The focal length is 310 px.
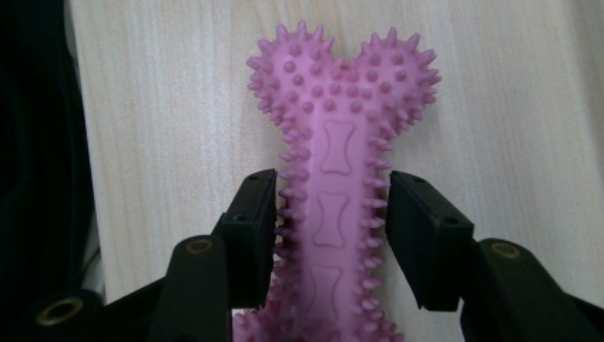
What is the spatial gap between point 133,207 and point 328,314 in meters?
0.089

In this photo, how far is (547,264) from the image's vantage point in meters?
0.111

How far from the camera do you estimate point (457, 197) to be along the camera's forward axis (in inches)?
4.50

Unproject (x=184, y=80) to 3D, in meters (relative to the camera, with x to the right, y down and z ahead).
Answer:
(-0.047, -0.036, 0.123)

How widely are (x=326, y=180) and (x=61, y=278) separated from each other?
192 mm

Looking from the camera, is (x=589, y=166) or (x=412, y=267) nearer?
(x=412, y=267)

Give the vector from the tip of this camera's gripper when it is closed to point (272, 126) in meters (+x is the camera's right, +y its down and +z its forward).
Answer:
(-0.020, -0.024, 0.007)

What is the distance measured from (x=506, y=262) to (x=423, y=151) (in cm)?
6.2

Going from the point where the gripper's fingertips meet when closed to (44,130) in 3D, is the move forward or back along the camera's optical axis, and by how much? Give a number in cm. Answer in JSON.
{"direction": "forward", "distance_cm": 7.4}

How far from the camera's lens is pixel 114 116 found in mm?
124

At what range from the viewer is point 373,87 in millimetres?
77

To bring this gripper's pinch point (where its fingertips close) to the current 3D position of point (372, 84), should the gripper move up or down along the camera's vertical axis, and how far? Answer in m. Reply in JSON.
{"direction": "up", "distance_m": 0.028}

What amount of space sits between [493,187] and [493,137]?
0.061 feet

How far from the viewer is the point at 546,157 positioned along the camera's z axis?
11.3cm

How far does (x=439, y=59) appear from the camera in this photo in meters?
0.118

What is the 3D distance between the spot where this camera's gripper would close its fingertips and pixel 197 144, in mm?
53

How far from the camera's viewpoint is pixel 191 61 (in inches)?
4.85

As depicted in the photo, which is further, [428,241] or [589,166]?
[589,166]

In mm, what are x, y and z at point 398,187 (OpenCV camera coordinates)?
(27, 5, 85)

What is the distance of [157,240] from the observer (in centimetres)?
12.0

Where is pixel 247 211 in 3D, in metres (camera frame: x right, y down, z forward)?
(-0.013, 0.010, 0.073)

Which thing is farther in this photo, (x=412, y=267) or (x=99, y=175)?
(x=99, y=175)

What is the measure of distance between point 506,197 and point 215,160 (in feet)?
0.360

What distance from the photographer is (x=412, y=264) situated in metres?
0.077

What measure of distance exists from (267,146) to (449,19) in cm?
8.5
